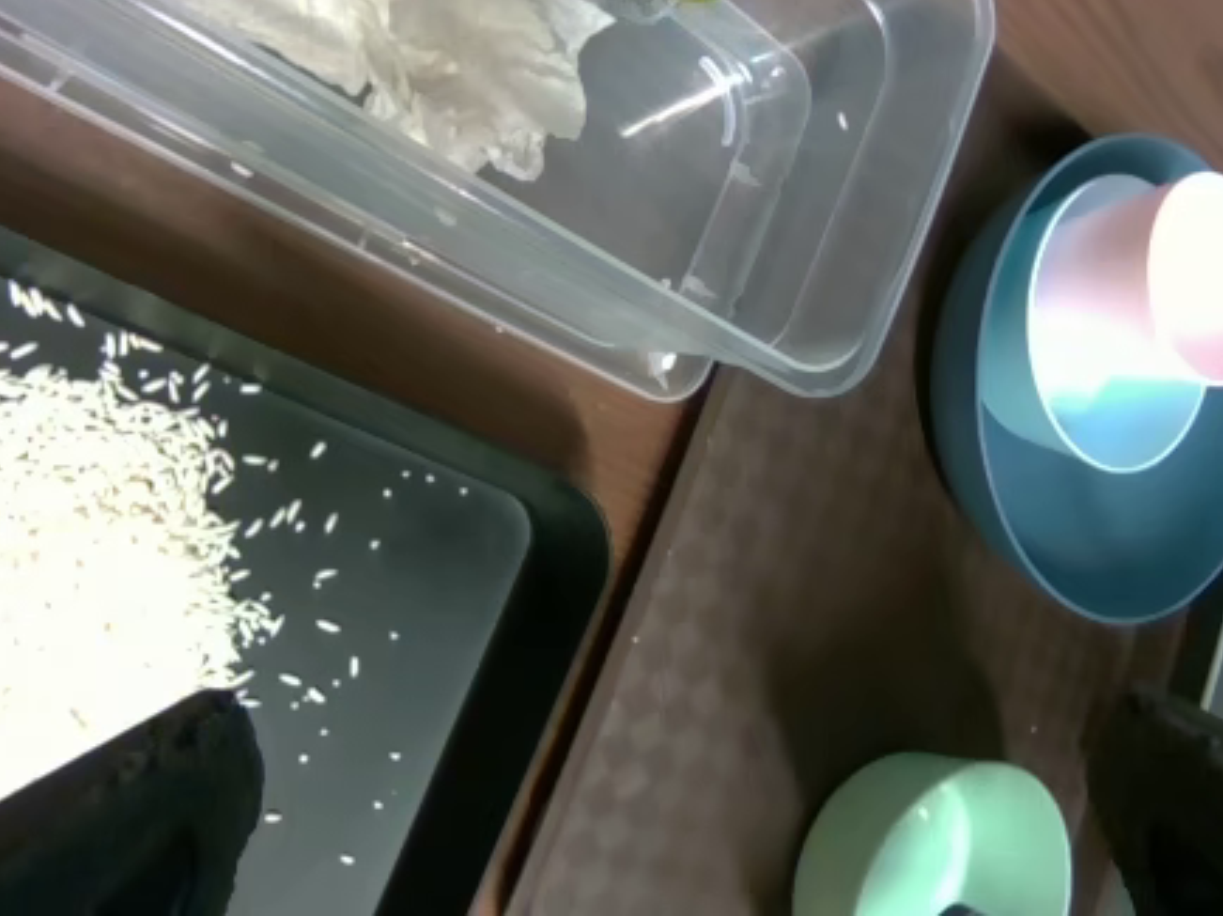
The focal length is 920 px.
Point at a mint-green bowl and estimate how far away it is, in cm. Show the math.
Pixel: (936, 832)
Edges: (810, 834), (1066, 834)
Apparent span = 1066 - 810 = 256 px
True span ≈ 10.0 cm
Depth = focal length × true span / apparent span = 920 × 10.0 / 256 = 35.9 cm
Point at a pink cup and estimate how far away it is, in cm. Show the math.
Pixel: (1156, 297)
Edges: (1151, 194), (1155, 377)
Apparent span = √((1155 - 1151)² + (377 - 194)²) = 183 px
True span ≈ 6.4 cm
Depth = focal length × true span / apparent span = 920 × 6.4 / 183 = 32.2 cm
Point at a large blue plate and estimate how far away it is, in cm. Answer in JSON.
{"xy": [1120, 539], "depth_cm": 41.2}
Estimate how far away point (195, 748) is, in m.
0.084
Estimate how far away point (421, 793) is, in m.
0.286
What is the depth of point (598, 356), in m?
0.309
